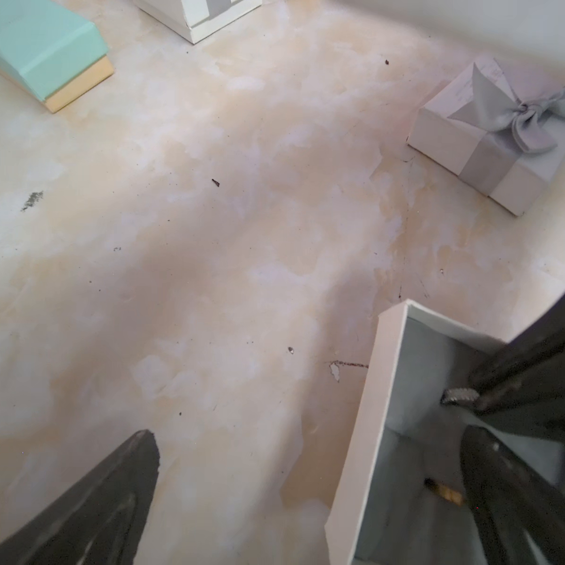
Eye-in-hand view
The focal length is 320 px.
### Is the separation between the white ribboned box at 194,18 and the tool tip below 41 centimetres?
Yes.

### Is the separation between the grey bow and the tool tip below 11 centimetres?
No.

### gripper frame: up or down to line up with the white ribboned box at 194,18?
Up.

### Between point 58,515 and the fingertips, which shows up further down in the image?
Point 58,515.

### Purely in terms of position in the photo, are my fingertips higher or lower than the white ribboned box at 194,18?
Lower.

